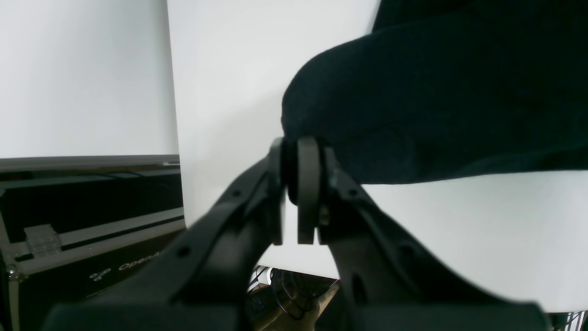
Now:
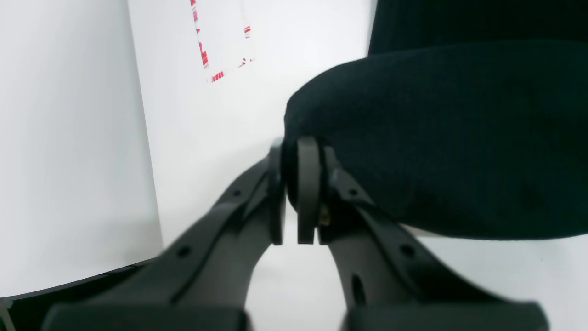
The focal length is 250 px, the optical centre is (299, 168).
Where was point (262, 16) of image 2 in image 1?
out of view
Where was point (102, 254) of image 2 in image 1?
[113, 135]
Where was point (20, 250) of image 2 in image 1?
[26, 108]
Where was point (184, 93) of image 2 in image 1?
out of view
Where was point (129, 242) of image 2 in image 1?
[141, 129]
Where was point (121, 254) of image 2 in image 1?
[132, 140]
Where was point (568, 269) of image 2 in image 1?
out of view
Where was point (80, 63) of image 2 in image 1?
out of view
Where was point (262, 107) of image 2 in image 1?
out of view
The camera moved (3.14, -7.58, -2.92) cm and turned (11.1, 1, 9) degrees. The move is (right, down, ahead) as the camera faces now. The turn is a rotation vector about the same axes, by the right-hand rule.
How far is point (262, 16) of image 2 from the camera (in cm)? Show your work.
Same point in image 1: out of view, so can't triangulate
Estimated depth ≈ 31.3 cm
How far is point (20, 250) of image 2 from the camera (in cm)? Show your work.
Same point in image 1: (26, 108)
Lens distortion: too large to triangulate
Estimated depth ≈ 34.4 cm
